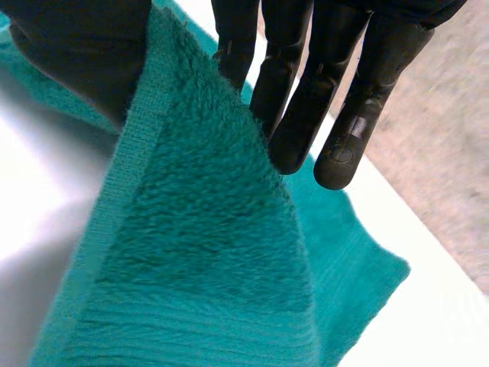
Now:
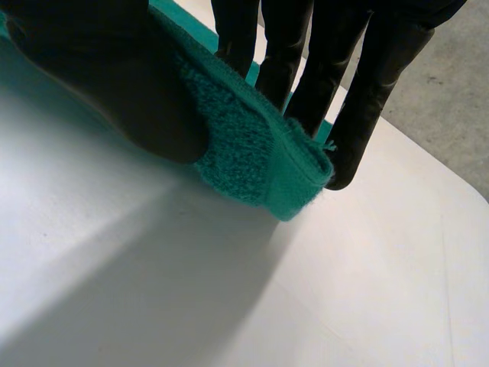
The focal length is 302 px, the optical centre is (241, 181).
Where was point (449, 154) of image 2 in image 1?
[479, 272]
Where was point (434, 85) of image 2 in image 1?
[477, 200]
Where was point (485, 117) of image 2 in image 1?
out of view
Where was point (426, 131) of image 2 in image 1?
[459, 242]
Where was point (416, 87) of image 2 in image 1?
[458, 197]
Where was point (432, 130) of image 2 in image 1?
[465, 243]
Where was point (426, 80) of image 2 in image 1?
[470, 194]
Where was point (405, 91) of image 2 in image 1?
[445, 198]
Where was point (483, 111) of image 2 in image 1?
out of view
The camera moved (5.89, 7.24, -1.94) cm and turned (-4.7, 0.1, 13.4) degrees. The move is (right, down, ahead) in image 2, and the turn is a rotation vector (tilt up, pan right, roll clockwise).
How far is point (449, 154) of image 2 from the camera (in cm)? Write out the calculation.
In image 1: (479, 272)
Lens distortion: small
Without the rotation = (479, 272) rotated by (4.7, -0.1, -13.4) degrees = (486, 190)
Shift in x = 486 - 449 = 37 px
Pixels from centre = 486 - 241 = 245 px
Depth = (focal length · move right - pixels from centre · move ahead) / shift = (302 · 5.89 - 245 · (-1.94)) / 37 = (1778.78 - (-475.3)) / 37 = 2254.08 / 37 = 60.9 cm
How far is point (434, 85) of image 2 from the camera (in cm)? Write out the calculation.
In image 1: (477, 200)
Lens distortion: small
Without the rotation = (477, 200) rotated by (4.7, -0.1, -13.4) degrees = (473, 120)
Shift in x = 473 - 434 = 39 px
Pixels from centre = 473 - 241 = 232 px
Depth = (focal length · move right - pixels from centre · move ahead) / shift = (302 · 5.89 - 232 · (-1.94)) / 39 = (1778.78 - (-450.08)) / 39 = 2228.86 / 39 = 57.2 cm
